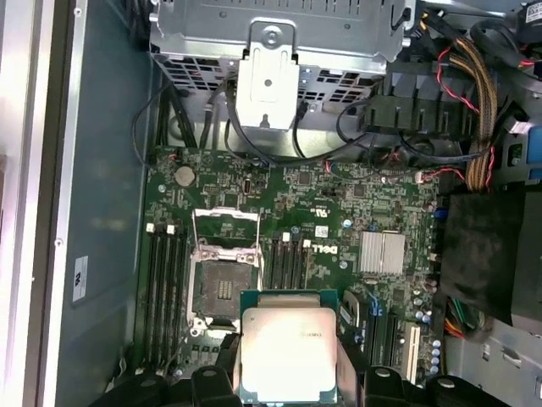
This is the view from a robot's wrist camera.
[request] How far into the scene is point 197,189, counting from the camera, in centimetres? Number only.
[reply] 34.9
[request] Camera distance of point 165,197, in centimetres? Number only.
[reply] 34.9
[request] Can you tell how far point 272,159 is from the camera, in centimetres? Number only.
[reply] 32.7
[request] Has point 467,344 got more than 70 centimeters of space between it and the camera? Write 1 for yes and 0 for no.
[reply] 0
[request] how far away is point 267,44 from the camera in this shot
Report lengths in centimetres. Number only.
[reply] 26.8
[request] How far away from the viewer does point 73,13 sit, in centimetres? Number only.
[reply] 19.7
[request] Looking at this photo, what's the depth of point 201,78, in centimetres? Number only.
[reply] 32.1
